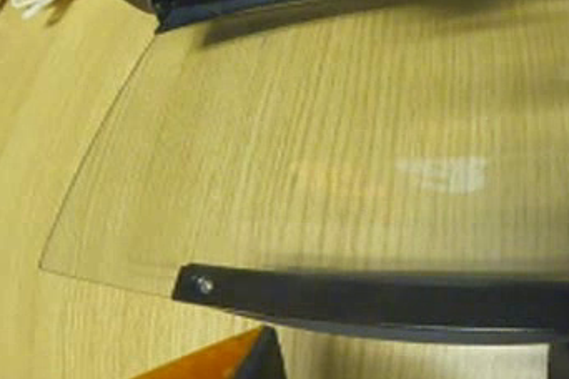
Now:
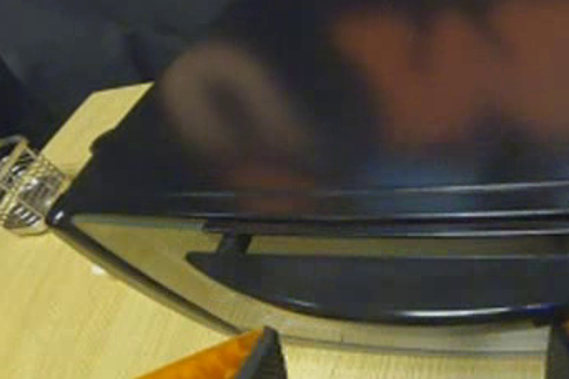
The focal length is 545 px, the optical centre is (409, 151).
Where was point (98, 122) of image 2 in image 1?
out of view
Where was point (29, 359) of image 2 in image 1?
out of view
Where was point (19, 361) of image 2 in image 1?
out of view
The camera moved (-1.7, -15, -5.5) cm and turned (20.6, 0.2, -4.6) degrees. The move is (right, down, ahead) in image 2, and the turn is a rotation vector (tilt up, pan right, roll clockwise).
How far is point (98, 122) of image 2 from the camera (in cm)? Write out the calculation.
Match in image 1: out of view, so can't triangulate
Depth: about 76.1 cm
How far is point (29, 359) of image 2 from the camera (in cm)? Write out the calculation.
Match in image 1: out of view, so can't triangulate
Depth: about 39.7 cm
